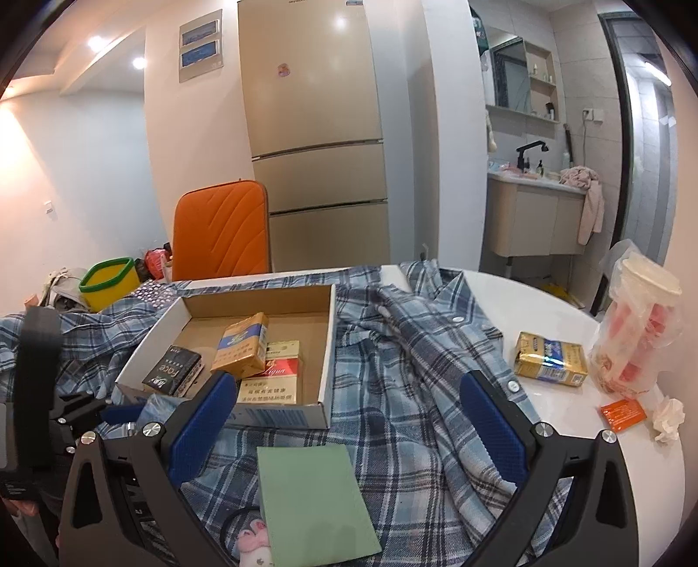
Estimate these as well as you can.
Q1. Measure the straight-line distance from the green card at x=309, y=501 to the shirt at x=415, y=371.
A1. Around 6.3 inches.

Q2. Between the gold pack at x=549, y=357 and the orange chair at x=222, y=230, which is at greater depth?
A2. The orange chair.

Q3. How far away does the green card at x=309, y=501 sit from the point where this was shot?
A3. Around 5.5 inches.

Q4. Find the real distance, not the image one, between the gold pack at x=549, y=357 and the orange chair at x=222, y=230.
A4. Around 24.7 inches.

